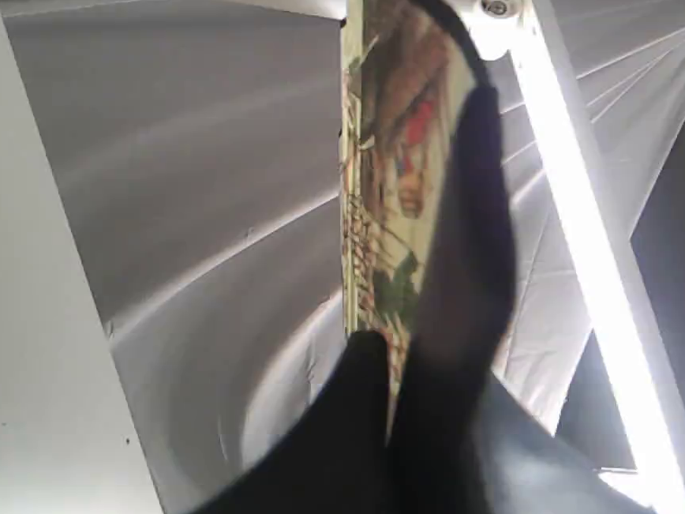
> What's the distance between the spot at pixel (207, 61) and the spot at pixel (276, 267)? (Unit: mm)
Approx. 513 millimetres.
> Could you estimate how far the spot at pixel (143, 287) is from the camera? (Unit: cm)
Approx. 164.9 centimetres.
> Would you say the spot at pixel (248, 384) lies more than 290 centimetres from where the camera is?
No.
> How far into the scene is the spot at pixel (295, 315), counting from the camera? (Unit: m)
Approx. 1.807 metres.
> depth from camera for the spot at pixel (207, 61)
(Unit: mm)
Approx. 1388 millimetres.
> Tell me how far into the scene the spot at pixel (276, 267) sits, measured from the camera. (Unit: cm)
Approx. 168.4 centimetres.
